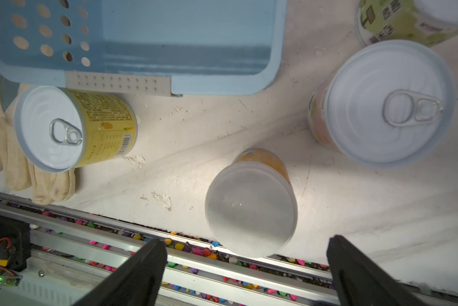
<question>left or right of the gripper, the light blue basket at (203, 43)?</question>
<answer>left</answer>
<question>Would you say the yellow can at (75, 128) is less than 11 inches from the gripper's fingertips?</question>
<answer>yes</answer>
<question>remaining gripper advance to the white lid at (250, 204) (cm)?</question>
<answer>2.9 centimeters</answer>
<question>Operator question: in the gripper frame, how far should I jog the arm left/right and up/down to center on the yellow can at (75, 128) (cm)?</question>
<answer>15.0 centimeters left, 3.2 centimeters up</answer>
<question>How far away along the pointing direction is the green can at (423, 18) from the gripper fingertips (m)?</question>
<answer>0.068 meters</answer>
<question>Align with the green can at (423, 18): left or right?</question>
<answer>right</answer>
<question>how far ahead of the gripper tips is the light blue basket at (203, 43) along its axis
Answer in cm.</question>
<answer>14.7 centimeters</answer>
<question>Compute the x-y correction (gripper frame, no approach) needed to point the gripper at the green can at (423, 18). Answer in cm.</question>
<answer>10.9 centimeters right, 10.6 centimeters up</answer>
